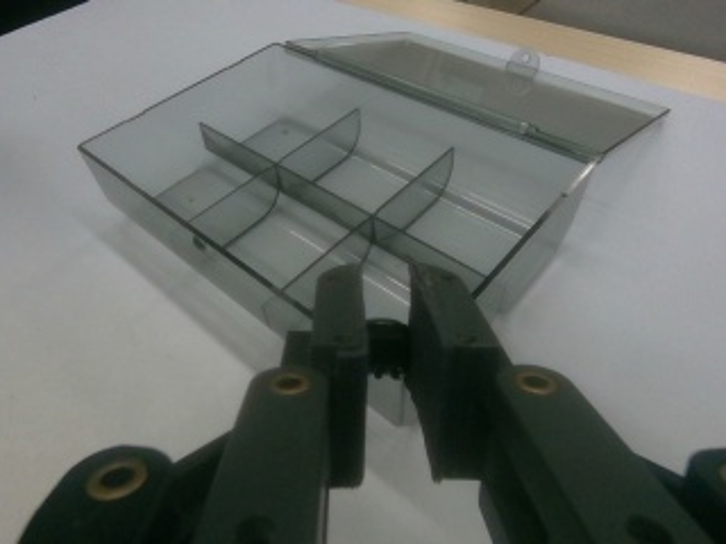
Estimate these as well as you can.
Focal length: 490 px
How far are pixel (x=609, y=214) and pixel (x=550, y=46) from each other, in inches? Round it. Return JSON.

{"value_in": 9}

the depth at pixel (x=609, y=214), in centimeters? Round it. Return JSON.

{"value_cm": 24}

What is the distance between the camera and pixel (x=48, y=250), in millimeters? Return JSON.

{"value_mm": 237}

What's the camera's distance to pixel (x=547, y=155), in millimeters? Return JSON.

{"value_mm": 213}

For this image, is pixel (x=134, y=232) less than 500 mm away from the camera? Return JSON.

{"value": true}

